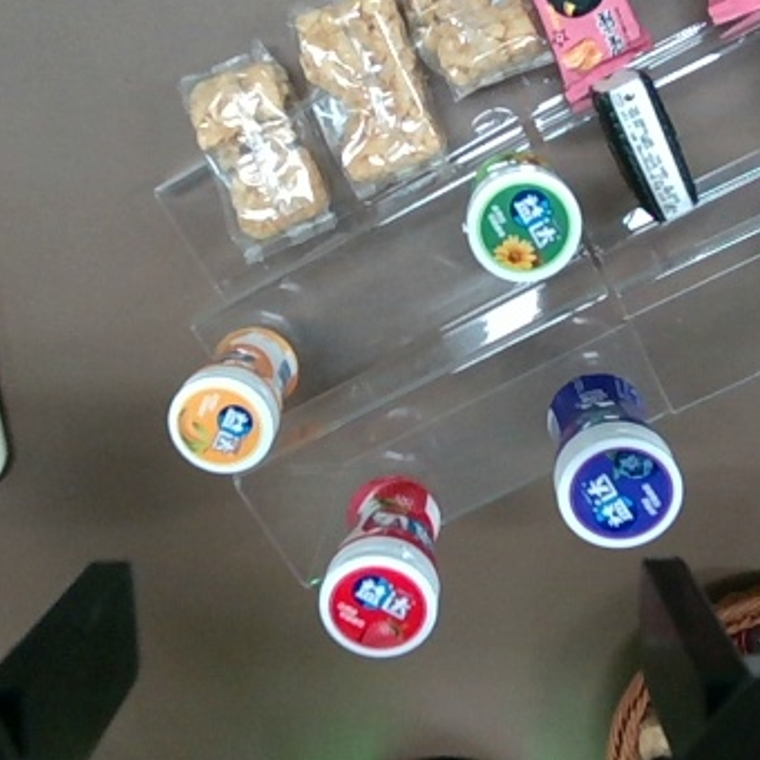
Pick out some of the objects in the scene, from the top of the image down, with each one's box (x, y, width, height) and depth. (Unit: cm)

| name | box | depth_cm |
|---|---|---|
| wrapped oat bar | [181, 45, 150, 203] | 52.4 |
| small white plastic jar | [465, 152, 118, 132] | 41.2 |
| white round object | [465, 161, 118, 123] | 40.8 |
| small white plastic jar | [168, 326, 129, 148] | 44.2 |
| white round object | [168, 364, 114, 110] | 43.9 |
| small white plastic jar | [548, 373, 136, 175] | 37.6 |
| white round object | [554, 422, 130, 126] | 37.8 |
| small white plastic jar | [317, 476, 123, 181] | 39.6 |
| white round object | [317, 536, 123, 121] | 39.6 |

